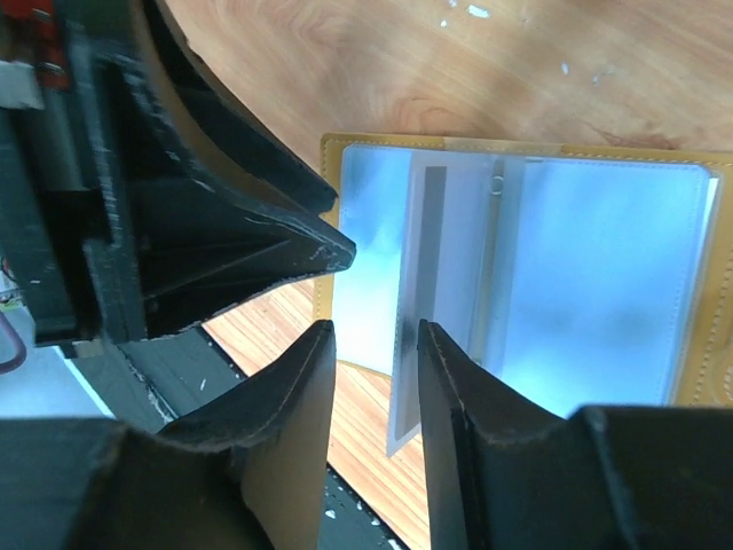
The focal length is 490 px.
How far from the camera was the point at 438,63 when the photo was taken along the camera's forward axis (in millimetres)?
185

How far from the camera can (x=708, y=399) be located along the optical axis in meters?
0.157

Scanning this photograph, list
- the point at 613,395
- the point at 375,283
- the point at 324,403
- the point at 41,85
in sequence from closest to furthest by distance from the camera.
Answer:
the point at 41,85 → the point at 324,403 → the point at 613,395 → the point at 375,283

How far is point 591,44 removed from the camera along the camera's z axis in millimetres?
157

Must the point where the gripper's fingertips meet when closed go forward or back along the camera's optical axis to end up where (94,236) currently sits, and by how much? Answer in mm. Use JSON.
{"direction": "back", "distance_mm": 34}

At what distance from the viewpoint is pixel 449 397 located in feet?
0.280

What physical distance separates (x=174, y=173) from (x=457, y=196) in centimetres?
8.3

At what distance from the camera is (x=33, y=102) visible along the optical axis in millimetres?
86

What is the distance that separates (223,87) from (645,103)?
5.28 inches

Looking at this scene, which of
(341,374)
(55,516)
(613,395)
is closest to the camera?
(55,516)

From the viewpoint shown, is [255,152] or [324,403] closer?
[324,403]

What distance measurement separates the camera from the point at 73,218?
115 millimetres

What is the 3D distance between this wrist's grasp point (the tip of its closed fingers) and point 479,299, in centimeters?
5.8

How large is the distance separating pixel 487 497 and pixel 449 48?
0.168m

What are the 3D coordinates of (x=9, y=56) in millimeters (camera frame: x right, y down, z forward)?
(-58, -36, 81)

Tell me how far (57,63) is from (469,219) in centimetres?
11.9

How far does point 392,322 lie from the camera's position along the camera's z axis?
218 mm

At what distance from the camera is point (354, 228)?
0.704 ft

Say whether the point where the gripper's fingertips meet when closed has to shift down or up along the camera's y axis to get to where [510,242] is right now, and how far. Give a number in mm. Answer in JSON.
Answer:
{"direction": "up", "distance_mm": 29}

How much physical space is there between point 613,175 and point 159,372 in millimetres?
280

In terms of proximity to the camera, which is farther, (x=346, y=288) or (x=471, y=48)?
(x=346, y=288)

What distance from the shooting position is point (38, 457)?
0.108 ft

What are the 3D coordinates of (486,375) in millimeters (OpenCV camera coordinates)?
(24, 20, 96)

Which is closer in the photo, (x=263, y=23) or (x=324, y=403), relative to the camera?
(x=324, y=403)

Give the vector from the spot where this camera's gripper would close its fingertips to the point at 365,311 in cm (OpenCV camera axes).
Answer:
(0.3, -0.1, 7.5)

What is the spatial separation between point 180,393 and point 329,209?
0.579 feet

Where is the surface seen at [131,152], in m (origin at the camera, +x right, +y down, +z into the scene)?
(-0.055, -0.028, 0.114)
